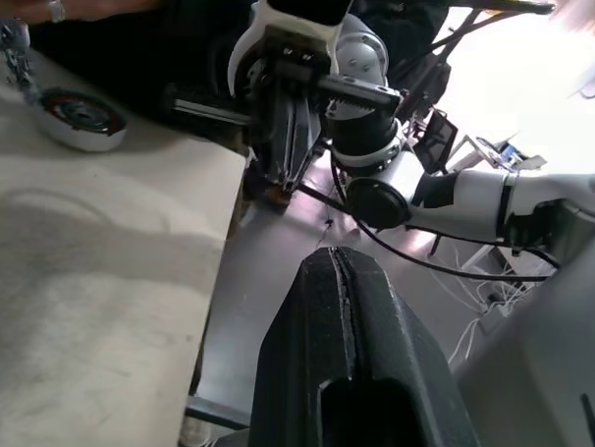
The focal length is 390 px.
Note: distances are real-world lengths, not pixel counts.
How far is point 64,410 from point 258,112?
205 mm

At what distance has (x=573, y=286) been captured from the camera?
27.4 cm

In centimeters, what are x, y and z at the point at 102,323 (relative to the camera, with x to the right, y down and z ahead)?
(-13.9, 7.2, 27.5)

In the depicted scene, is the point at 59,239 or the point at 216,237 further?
the point at 216,237

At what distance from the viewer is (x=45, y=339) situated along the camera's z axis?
0.25m

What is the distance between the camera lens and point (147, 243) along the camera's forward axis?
14.07 inches

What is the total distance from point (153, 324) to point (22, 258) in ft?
0.34

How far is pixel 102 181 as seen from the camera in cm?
38.7

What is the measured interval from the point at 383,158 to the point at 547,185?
132 mm

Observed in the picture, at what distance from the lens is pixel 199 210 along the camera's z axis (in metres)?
0.44

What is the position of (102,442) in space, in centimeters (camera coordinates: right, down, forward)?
(-11.3, 12.7, 22.1)

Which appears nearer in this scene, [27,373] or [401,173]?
[27,373]

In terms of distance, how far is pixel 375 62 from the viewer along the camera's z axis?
0.934 feet

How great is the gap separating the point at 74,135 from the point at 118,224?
0.12 metres

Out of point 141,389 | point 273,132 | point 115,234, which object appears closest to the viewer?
point 273,132

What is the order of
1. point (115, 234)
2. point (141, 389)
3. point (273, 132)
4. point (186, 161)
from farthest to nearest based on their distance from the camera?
point (186, 161)
point (115, 234)
point (141, 389)
point (273, 132)

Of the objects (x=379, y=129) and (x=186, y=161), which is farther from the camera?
(x=186, y=161)

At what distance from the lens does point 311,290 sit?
74 millimetres

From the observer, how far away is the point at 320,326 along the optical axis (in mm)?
66

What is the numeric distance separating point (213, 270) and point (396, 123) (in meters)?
0.22

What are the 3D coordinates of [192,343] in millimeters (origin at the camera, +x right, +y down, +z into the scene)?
(-82, 95, 304)

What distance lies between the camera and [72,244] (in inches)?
12.22

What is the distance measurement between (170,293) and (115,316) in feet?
0.17
